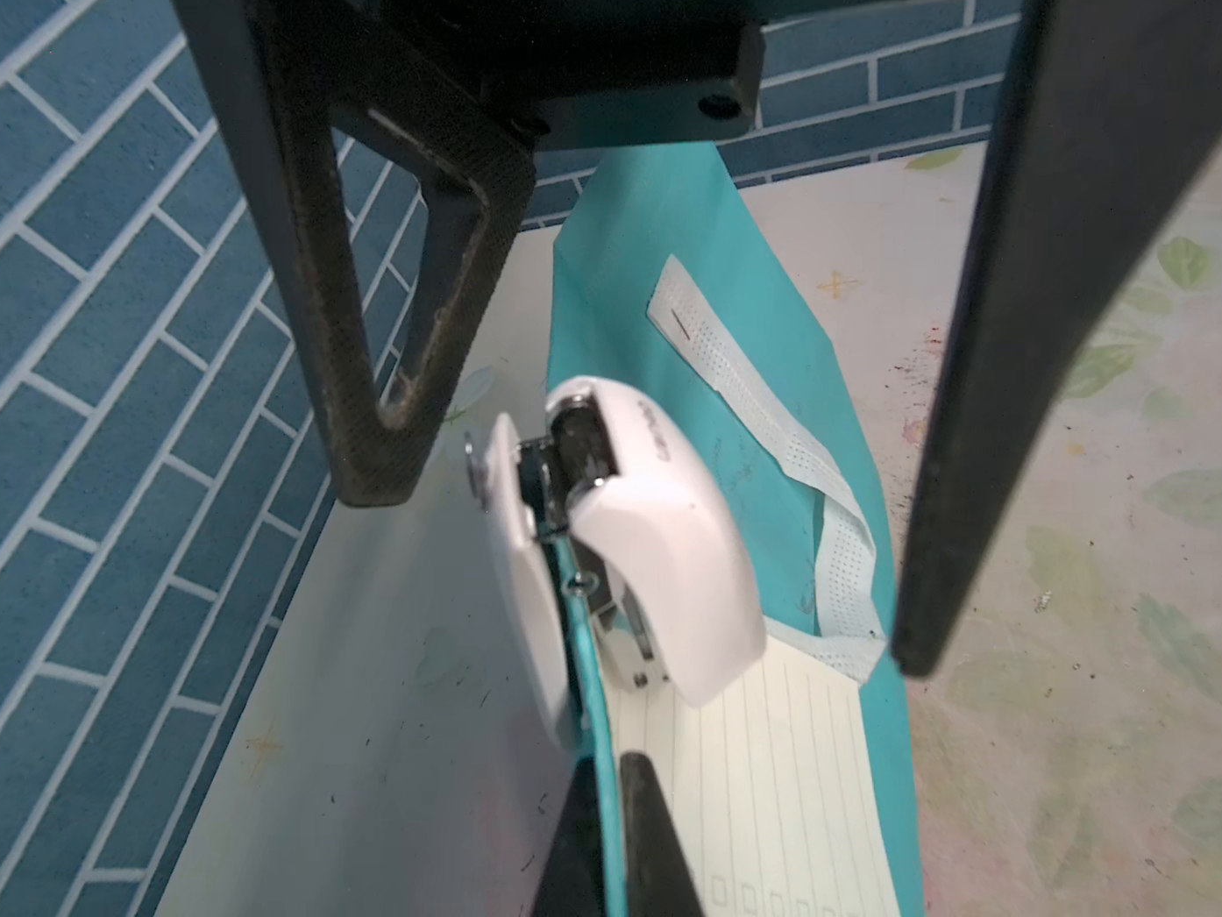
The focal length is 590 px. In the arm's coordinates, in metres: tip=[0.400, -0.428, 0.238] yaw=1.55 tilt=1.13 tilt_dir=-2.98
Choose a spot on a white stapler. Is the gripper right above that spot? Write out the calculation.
White stapler: at (611, 487)
Spot straight below the gripper: (613, 763)
Error right in the image ~ 0.012 m
Error up in the image ~ 0.027 m
Image right, in the arm's axes = (cos(yaw), sin(yaw)) = (cos(1.55), sin(1.55)) = (0.021, 1.000)
Image up, in the arm's axes = (-sin(yaw), cos(yaw)) = (-1.000, 0.021)
Move = error right * image right + error up * image up = 0.012 * (0.021, 1.000) + 0.027 * (-1.000, 0.021) = (-0.027, 0.013) m
Goal = tip + move = (0.400, -0.428) + (-0.027, 0.013) = (0.373, -0.415) m
Length of the move = sqrt((-0.027)**2 + 0.013**2) = 0.030 m
Lined up (within 0.02 m)? 0.030 >= 0.02, so no
